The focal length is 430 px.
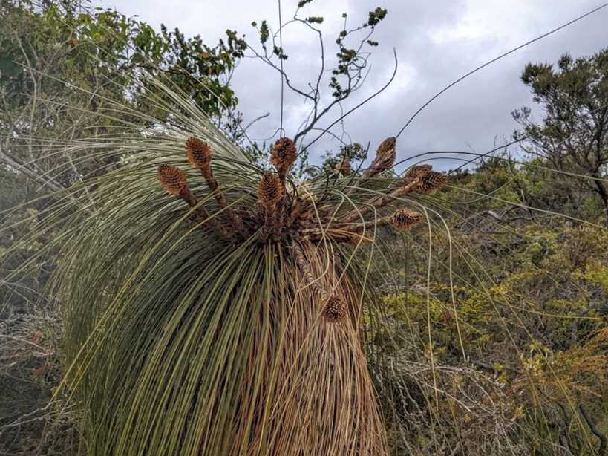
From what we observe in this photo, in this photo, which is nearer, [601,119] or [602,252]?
[602,252]

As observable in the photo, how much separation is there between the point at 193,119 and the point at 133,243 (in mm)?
249

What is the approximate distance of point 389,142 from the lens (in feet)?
2.07

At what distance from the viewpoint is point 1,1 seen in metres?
2.00

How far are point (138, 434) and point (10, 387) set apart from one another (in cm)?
150

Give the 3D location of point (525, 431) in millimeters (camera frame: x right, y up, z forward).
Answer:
(560, -514, 1095)

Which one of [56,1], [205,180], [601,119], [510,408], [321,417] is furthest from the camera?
[601,119]

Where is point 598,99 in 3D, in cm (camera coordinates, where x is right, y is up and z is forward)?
(266, 116, 391)

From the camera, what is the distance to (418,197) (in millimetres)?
593

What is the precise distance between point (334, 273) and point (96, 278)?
348 millimetres

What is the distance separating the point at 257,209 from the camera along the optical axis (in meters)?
0.60

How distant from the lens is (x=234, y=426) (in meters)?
0.49

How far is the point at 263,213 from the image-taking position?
0.59 meters

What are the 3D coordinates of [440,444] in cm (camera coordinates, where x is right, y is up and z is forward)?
(35, -55, 110)

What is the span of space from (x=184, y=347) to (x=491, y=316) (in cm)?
149

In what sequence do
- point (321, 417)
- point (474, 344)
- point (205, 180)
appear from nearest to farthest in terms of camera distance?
point (321, 417) < point (205, 180) < point (474, 344)

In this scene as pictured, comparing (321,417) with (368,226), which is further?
(368,226)

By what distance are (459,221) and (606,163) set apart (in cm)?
366

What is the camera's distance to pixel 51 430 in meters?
1.03

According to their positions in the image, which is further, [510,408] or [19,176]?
[19,176]

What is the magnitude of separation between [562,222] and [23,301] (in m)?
3.16

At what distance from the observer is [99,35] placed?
1746 mm

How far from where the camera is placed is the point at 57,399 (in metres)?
1.27
